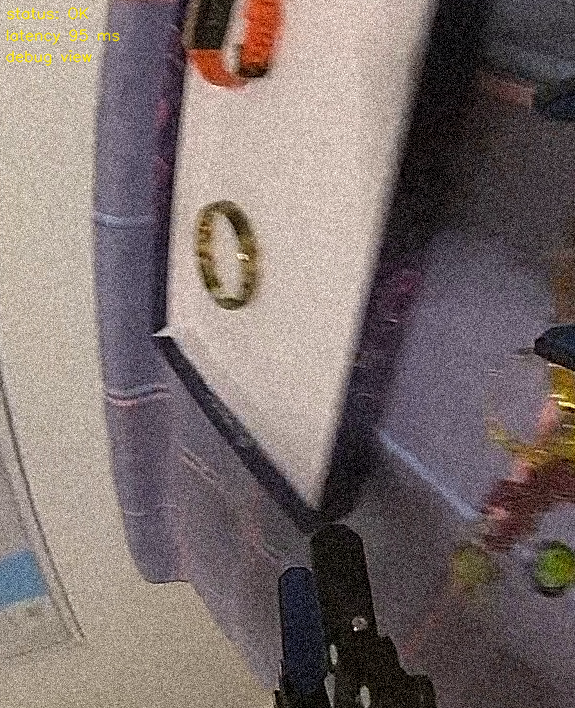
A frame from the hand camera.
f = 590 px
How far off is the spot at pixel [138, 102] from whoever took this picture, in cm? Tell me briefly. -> About 36.8cm from the camera.
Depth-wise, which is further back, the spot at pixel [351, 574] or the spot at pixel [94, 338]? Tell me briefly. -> The spot at pixel [94, 338].
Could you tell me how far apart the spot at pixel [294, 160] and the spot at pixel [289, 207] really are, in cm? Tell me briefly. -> I get 2.3cm.
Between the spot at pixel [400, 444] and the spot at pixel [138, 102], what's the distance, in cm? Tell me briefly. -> Around 28.2cm, point to point.
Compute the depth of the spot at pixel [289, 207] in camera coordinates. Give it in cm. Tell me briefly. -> 27.8cm, roughly.
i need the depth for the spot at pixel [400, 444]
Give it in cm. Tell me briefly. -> Its depth is about 25.9cm.
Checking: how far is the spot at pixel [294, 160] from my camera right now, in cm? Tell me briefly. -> 26.5cm from the camera.
